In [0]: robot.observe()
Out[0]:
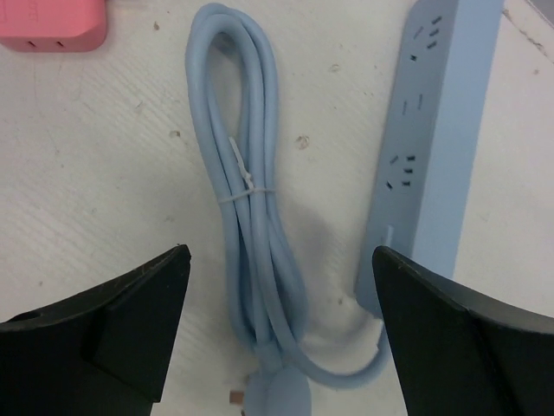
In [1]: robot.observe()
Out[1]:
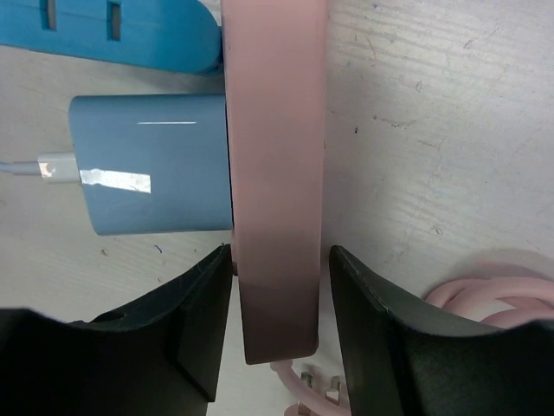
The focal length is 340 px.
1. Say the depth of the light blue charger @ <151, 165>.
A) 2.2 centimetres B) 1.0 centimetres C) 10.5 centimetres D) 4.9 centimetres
C
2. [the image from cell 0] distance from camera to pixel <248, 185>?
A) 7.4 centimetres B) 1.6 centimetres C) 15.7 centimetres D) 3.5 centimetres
C
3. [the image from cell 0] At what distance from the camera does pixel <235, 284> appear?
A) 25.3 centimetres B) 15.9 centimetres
B
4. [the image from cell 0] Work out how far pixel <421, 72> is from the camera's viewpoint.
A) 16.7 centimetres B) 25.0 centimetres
A
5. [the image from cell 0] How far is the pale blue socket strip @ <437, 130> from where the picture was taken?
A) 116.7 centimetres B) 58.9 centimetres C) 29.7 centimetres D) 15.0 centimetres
D
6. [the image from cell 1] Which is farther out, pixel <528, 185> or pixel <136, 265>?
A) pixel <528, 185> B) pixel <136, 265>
B
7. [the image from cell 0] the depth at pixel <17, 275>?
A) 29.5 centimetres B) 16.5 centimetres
B
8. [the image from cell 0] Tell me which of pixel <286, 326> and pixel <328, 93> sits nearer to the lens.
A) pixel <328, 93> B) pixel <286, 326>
B
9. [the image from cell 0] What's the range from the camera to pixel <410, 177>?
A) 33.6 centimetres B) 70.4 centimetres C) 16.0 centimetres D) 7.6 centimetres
C
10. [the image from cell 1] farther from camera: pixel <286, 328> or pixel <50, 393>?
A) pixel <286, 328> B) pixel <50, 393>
A
